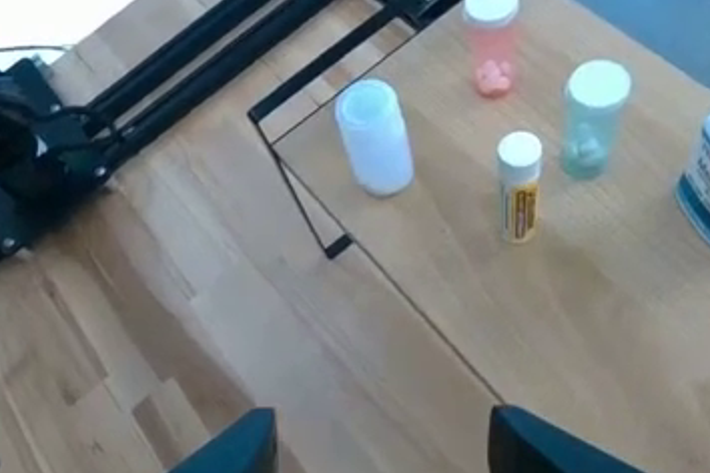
(1) If a wipe transition reveals the image starting from the left edge, is the gripper revealed after or before the white cap at [490, 9]?
Solution: before
(2) If the small bottle at [596, 89] is the target, is a rightward correction in the camera view the wrong move?
Solution: no
